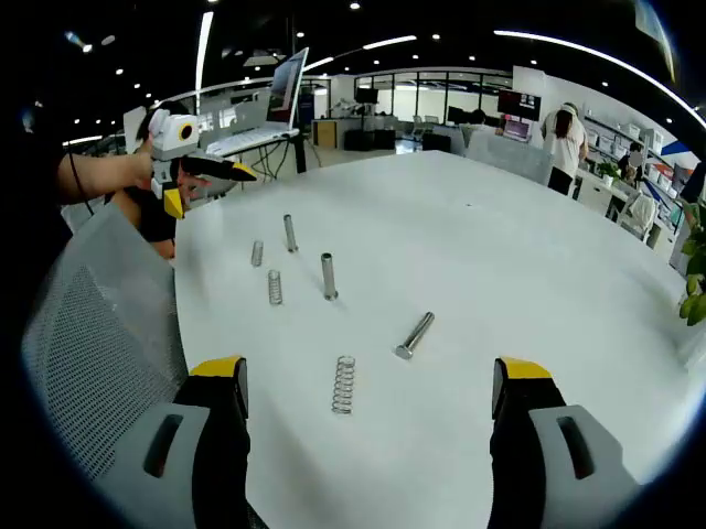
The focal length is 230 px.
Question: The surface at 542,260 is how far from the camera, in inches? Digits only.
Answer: 13.9

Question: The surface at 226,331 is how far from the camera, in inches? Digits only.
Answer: 9.0

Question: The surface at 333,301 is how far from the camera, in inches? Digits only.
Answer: 10.9

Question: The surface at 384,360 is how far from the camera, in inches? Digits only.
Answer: 8.3

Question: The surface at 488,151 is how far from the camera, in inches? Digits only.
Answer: 37.8

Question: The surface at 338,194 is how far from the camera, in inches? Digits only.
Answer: 22.9

